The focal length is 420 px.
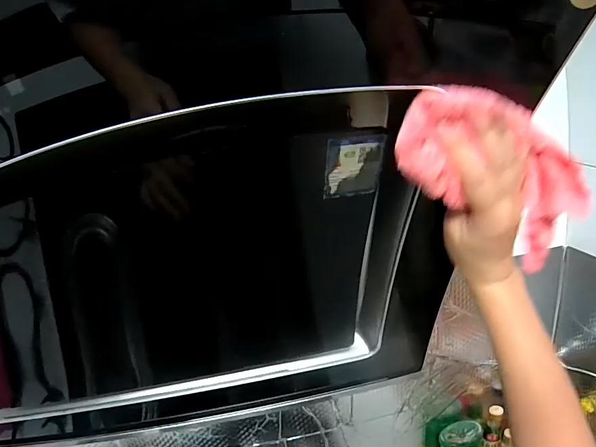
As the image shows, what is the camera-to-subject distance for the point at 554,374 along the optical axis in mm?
285

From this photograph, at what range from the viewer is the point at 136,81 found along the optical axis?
0.554 metres

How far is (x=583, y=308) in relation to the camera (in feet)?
2.211

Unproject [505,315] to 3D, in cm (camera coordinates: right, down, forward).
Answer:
(17.5, 7.2, 31.2)

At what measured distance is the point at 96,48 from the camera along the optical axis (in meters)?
0.588

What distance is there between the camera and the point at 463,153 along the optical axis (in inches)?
10.54

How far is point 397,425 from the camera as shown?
0.721m

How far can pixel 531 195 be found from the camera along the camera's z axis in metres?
0.302

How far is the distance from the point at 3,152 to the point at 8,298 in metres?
0.414

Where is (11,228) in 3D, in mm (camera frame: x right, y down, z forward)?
(-819, -30, 987)

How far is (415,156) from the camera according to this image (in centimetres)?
28.1

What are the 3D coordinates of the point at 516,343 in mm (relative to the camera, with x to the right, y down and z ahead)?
(183, 94, 303)

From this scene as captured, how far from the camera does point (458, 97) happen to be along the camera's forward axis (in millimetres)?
258
